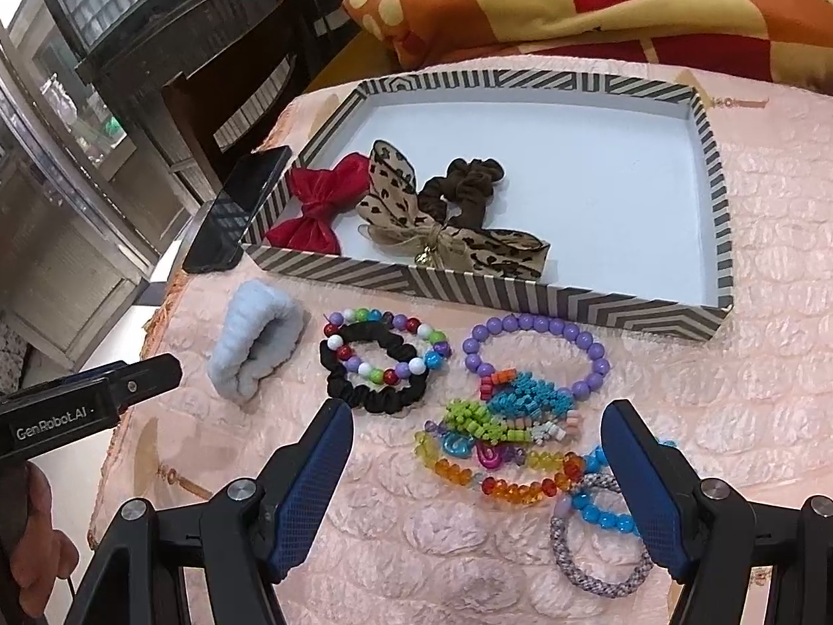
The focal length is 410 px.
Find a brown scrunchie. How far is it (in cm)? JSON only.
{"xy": [465, 183], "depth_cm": 26.1}
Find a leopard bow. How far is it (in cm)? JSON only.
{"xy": [399, 226], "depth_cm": 26.0}
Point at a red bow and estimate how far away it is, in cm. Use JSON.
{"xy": [325, 193], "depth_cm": 29.7}
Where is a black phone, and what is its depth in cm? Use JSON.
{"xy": [215, 250], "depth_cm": 31.9}
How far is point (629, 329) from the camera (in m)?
0.214
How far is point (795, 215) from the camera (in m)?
0.236
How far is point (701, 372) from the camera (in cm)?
19.7
